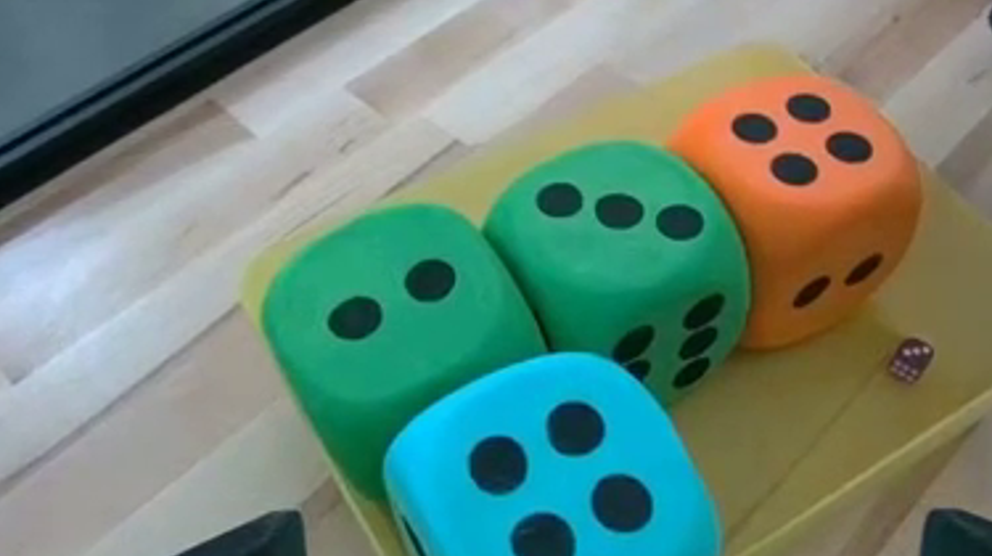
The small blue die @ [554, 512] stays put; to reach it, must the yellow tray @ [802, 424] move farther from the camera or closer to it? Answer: Closer
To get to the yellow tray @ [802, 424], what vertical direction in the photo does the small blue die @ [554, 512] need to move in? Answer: Up
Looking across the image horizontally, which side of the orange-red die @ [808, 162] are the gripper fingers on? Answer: Left
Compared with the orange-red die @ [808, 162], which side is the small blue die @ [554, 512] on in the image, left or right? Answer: Left
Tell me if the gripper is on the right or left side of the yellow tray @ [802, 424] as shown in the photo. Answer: Left
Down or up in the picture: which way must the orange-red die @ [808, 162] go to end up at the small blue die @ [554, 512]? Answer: Down
